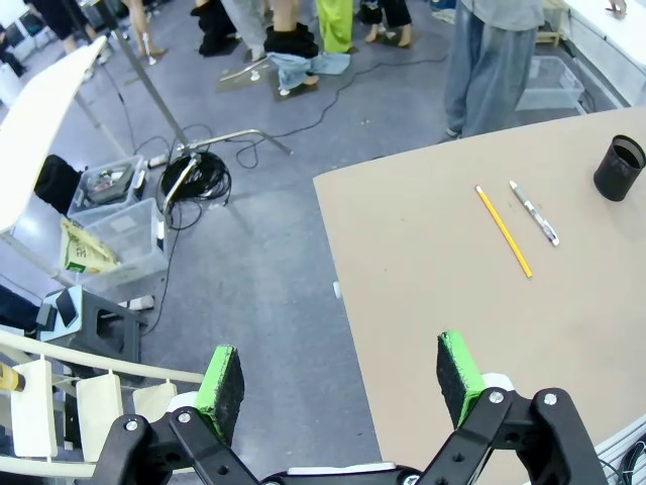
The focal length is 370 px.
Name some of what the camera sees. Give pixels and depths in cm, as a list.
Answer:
- pencil (503,230): 55.0 cm

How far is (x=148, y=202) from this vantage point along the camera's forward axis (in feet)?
5.75

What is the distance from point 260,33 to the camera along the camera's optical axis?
227.3 centimetres

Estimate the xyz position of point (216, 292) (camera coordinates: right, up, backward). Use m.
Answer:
(-0.486, -0.207, -1.624)

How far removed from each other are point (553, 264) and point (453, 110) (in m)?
1.34

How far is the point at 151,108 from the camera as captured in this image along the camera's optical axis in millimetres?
2505

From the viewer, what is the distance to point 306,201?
1.77m

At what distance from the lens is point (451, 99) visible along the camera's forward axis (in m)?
1.58

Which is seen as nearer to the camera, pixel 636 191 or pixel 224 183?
pixel 636 191

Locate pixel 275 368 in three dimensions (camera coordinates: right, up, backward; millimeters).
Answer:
(-191, -487, -1412)

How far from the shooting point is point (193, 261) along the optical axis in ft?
5.68

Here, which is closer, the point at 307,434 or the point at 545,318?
the point at 545,318

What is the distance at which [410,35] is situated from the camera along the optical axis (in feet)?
7.05

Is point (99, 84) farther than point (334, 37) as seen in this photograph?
Yes

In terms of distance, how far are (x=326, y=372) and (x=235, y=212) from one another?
92.2 centimetres

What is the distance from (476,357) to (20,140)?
174.9cm

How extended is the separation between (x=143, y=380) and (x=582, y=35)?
3553mm

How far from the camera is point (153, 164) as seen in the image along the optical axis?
6.972 feet
